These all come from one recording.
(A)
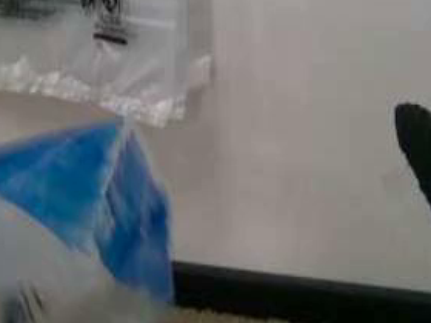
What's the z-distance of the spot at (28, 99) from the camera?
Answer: About 512 mm.
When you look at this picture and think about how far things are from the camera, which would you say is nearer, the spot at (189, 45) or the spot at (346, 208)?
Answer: The spot at (189, 45).
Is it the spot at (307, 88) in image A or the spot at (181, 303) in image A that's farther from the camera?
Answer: The spot at (181, 303) in image A.
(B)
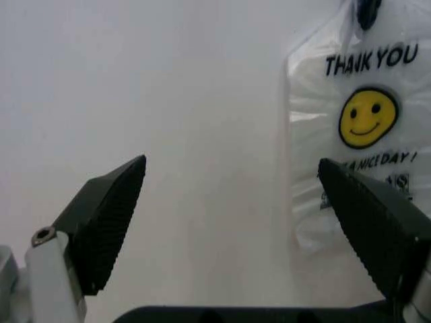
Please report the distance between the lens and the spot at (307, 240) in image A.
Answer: About 563 mm.
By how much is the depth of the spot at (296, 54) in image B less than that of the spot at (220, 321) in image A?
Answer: 208 mm.
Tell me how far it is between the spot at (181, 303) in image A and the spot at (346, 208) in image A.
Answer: About 209 mm.
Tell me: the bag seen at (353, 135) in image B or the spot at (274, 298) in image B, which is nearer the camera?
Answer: The bag seen at (353, 135) in image B.
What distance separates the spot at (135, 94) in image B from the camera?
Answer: About 400 mm.
